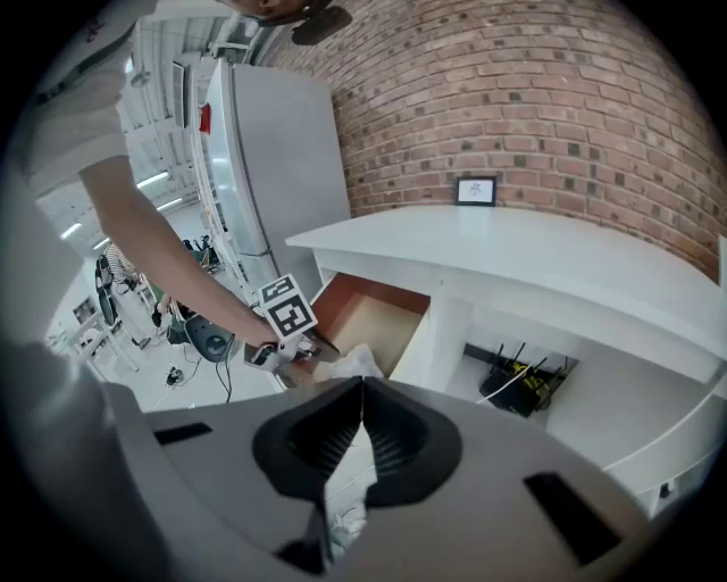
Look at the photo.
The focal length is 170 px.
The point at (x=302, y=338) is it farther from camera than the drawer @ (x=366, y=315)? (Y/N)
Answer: N
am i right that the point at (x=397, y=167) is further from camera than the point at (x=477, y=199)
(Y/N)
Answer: Y
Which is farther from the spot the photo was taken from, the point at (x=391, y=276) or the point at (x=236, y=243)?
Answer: point at (x=236, y=243)
